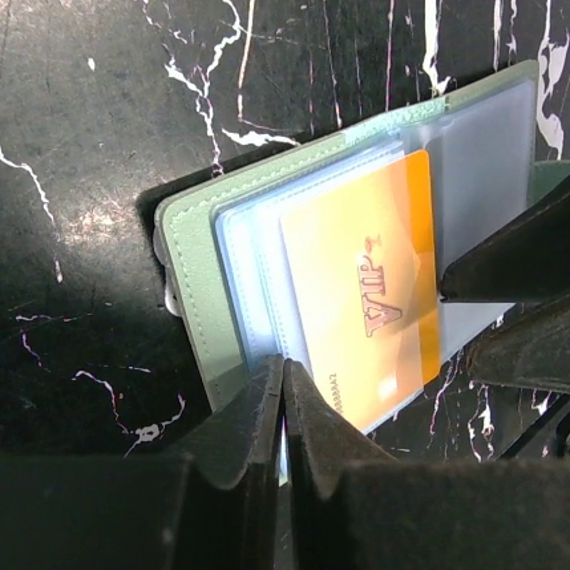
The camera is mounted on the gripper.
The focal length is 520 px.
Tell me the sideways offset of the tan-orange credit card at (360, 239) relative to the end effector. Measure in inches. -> right by 0.9 in
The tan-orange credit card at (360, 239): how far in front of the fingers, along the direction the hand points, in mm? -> 29 mm
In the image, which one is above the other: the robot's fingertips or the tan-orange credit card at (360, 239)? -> the tan-orange credit card at (360, 239)
